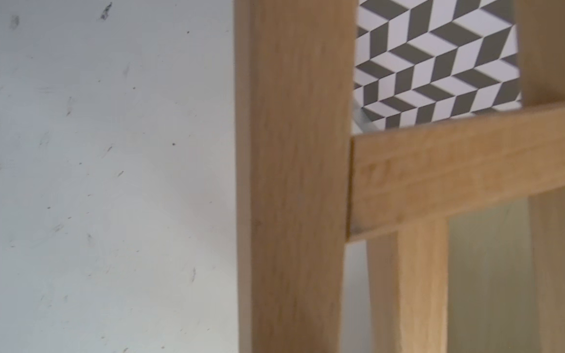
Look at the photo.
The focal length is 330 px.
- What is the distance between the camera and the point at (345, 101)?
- It's 0.068 metres away.
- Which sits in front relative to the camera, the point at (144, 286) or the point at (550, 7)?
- The point at (550, 7).
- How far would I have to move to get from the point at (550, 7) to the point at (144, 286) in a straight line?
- About 0.257 metres apart.
